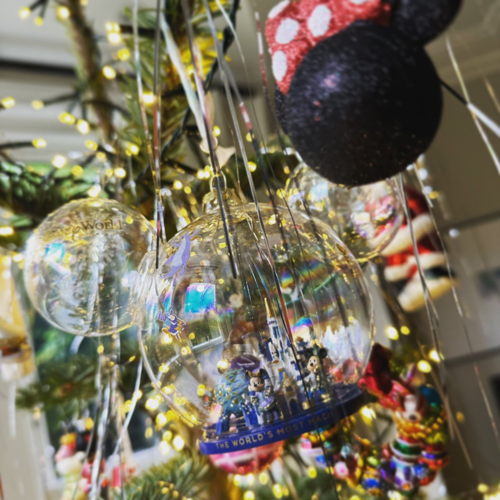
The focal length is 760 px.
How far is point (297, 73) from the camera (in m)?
0.27
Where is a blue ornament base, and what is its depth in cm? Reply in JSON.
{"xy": [287, 425], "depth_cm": 31.1}
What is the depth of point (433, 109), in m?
0.27
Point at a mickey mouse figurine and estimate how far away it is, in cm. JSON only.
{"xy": [263, 397], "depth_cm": 30.9}
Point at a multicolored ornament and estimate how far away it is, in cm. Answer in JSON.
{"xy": [252, 327], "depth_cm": 30.6}
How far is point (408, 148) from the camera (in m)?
0.27
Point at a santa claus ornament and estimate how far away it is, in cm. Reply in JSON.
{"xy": [408, 261], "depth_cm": 62.7}
